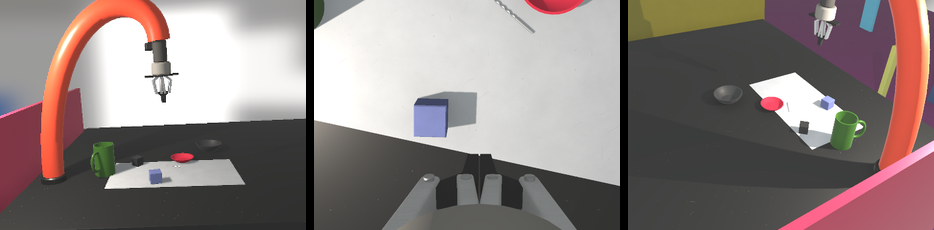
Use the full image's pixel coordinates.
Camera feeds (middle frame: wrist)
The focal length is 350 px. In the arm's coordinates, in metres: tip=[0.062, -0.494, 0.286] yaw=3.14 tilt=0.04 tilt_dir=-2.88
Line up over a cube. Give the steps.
Cube: at (430, 117)
Where the gripper would land: (472, 78)
Gap right in the image ≈ -0.046 m
Gap up in the image ≈ -0.037 m
Image right, in the arm's axes = (cos(yaw), sin(yaw)) = (cos(3.14), sin(3.14)) = (-1.000, 0.002)
Image up, in the arm's axes = (-sin(yaw), cos(yaw)) = (-0.002, -1.000)
Move = gap right × image right + gap up × image up = -0.046 × (-1.000, 0.002) + (-0.037) × (-0.002, -1.000) = (0.046, 0.037) m
New position = tip + move = (0.062, -0.494) + (0.046, 0.037) = (0.108, -0.457) m
Distance to move = √(0.046² + 0.037²) = 0.059 m
Lined up before the move (within 0.02 m)? 0.059 ≥ 0.02, so no
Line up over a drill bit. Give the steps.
Drill bit: at (515, 18)
Where the gripper would land: (472, 78)
Gap right in the image ≈ 0.051 m
Gap up in the image ≈ 0.071 m
Image right, in the arm's axes = (cos(yaw), sin(yaw)) = (cos(3.14), sin(3.14)) = (-1.000, 0.002)
Image up, in the arm's axes = (-sin(yaw), cos(yaw)) = (-0.002, -1.000)
Move = gap right × image right + gap up × image up = 0.051 × (-1.000, 0.002) + 0.071 × (-0.002, -1.000) = (-0.051, -0.071) m
New position = tip + move = (0.062, -0.494) + (-0.051, -0.071) = (0.011, -0.565) m
Distance to move = √((-0.051)² + (-0.071)²) = 0.087 m
Lined up before the move (within 0.02 m)? 0.087 ≥ 0.02, so no
